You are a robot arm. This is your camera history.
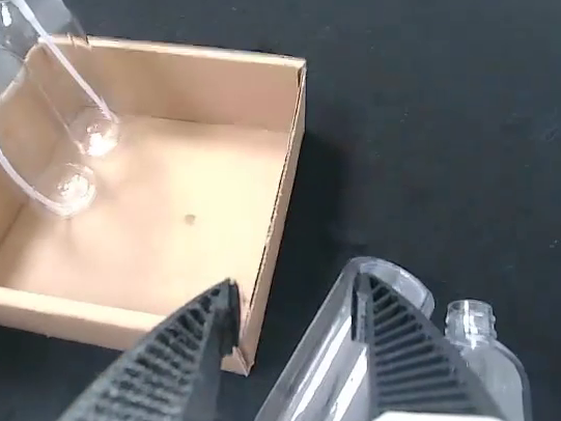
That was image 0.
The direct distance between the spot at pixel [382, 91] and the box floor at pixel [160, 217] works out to 0.155 metres.
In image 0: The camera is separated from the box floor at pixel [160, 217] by 0.250 metres.
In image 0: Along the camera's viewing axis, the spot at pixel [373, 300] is 0.121 metres out.
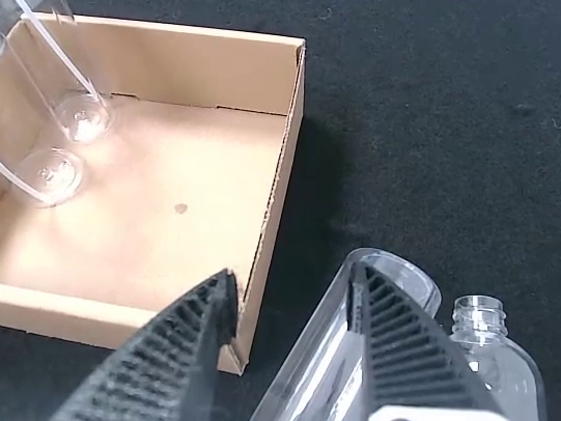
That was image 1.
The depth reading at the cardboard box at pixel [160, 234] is 0.229 metres.
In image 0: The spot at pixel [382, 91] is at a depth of 0.294 metres.
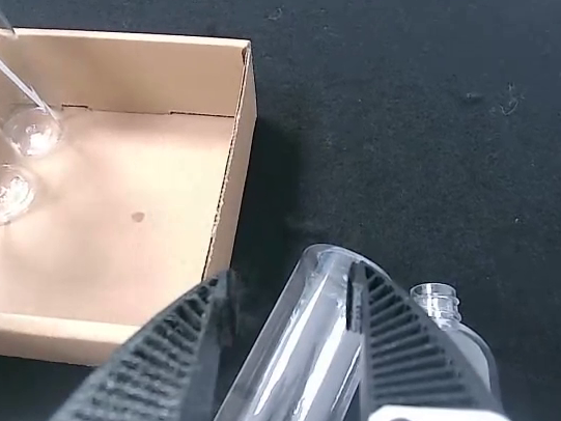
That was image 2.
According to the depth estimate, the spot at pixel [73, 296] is 0.216 metres from the camera.
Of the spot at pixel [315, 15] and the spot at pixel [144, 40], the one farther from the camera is the spot at pixel [315, 15].
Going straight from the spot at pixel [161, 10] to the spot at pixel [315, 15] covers 0.103 metres.
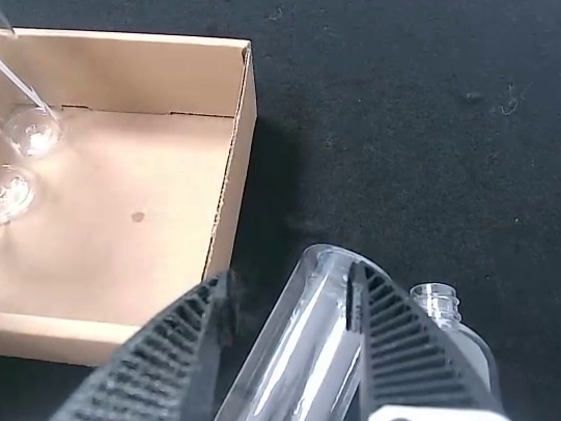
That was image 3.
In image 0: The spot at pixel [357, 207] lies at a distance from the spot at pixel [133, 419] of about 0.185 metres.
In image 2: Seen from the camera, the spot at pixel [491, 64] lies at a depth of 0.285 metres.
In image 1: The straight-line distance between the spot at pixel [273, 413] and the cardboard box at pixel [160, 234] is 0.100 metres.
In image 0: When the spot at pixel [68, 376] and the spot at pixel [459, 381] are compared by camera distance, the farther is the spot at pixel [68, 376].
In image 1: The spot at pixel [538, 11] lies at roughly 0.306 metres from the camera.
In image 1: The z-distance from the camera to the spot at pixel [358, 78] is 0.284 metres.
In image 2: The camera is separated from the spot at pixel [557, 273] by 0.216 metres.
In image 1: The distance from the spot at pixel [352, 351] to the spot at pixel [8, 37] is 0.210 metres.
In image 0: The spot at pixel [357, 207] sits 0.253 metres from the camera.
